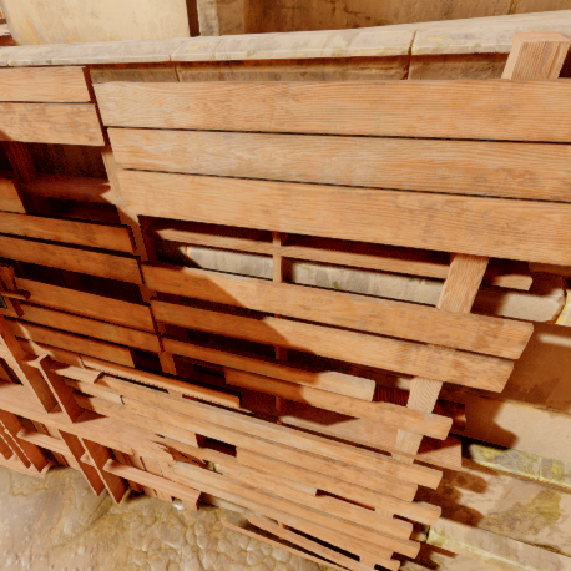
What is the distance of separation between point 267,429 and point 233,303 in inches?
43.6

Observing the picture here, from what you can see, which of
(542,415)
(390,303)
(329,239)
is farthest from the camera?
(542,415)

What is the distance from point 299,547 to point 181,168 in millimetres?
3893

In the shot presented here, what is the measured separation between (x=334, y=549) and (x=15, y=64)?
183 inches

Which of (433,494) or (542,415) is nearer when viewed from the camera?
(542,415)

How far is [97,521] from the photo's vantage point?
4292 millimetres

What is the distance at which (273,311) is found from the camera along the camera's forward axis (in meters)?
2.15

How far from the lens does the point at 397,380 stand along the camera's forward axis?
2.57 meters

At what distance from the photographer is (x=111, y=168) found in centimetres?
201

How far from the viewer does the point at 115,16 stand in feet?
8.20

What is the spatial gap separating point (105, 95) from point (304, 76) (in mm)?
864

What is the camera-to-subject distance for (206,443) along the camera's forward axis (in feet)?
11.7

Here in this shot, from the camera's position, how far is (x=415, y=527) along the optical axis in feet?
9.94

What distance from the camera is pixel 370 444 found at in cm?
258

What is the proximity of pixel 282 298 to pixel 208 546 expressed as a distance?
11.3 feet

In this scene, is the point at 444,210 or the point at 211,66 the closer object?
the point at 444,210

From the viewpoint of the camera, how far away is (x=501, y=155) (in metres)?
1.48

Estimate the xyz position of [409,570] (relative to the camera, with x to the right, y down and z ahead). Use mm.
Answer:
(1172, 2722, 3681)

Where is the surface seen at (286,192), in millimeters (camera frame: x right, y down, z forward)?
(-8, -388, 1772)

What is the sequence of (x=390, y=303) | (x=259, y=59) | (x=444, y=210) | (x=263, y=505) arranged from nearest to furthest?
1. (x=444, y=210)
2. (x=259, y=59)
3. (x=390, y=303)
4. (x=263, y=505)

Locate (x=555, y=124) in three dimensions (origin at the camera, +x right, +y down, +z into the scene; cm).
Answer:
(83, -49, 140)

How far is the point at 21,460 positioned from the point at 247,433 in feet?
12.6

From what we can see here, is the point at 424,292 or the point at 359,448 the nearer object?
the point at 424,292
